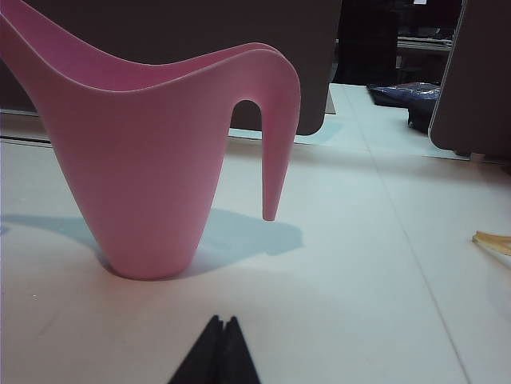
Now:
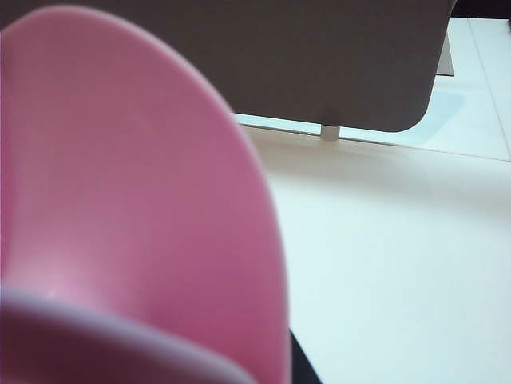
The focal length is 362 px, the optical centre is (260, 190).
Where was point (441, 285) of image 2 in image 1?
[336, 191]
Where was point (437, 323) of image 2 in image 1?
[336, 202]
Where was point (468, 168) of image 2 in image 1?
[346, 153]
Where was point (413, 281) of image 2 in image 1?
[323, 191]
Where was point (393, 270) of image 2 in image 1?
[314, 187]
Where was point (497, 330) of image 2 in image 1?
[362, 203]
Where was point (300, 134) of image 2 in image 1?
[249, 138]
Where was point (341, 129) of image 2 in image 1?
hidden
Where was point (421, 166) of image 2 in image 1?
[322, 152]
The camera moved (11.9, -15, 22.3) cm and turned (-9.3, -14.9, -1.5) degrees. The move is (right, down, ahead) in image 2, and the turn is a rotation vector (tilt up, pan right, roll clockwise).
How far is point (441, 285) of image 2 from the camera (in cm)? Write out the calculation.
In image 1: (336, 191)
Lens distortion: small
Corrected for the turn = (336, 191) rotated by (9.3, 14.9, 1.5) degrees = (445, 132)
Shift in y = 132 − 285 = -153 px
Pixels from centre = 132 − 190 = -58 px
Depth = (focal length × move down − pixels from centre × move ahead) ÷ shift = (362 × (-15) − (-58) × 22.3) ÷ (-153) = (-5430 − (-1293.4)) ÷ (-153) = -4136.6 ÷ (-153) = 27.0 cm
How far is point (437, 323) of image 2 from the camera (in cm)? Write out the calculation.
In image 1: (336, 202)
Lens distortion: small
Corrected for the turn = (336, 202) rotated by (9.3, 14.9, 1.5) degrees = (444, 144)
Shift in y = 144 − 323 = -179 px
Pixels from centre = 144 − 190 = -46 px
Depth = (focal length × move down − pixels from centre × move ahead) ÷ shift = (362 × (-15) − (-46) × 22.3) ÷ (-179) = (-5430 − (-1025.8)) ÷ (-179) = -4404.2 ÷ (-179) = 24.6 cm
